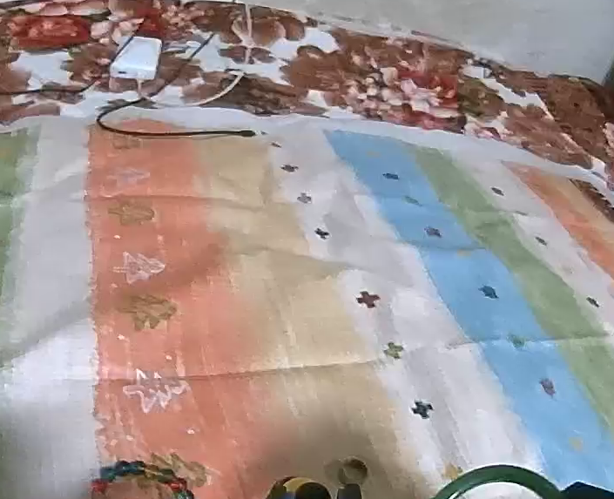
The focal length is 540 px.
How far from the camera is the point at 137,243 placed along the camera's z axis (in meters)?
0.459

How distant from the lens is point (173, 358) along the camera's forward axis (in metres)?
0.367

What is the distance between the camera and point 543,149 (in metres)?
0.992

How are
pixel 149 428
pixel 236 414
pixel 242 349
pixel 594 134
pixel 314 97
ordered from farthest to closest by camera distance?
1. pixel 594 134
2. pixel 314 97
3. pixel 242 349
4. pixel 236 414
5. pixel 149 428

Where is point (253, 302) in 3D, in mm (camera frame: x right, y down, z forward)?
(-44, 42, 430)

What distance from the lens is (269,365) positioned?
384 millimetres

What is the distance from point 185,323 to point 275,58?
2.006 ft

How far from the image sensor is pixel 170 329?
0.385 meters

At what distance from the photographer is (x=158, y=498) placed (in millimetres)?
278

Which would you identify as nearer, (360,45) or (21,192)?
(21,192)

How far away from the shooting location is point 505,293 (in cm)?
53.4

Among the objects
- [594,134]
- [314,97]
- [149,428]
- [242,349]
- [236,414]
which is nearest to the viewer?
[149,428]

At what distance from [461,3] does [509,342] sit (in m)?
0.883

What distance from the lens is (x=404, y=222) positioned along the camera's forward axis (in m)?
0.601

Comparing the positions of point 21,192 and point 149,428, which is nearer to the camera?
point 149,428

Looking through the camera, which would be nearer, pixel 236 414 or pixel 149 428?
pixel 149 428

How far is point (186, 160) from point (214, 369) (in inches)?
11.55

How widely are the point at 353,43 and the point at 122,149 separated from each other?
0.565m

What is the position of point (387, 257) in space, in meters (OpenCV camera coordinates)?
(0.079, 0.007, 0.527)

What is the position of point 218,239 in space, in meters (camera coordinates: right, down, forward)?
(-0.082, -0.011, 0.494)

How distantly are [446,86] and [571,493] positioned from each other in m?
0.935

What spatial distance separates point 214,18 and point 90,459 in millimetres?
808

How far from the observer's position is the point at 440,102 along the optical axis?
0.950 m
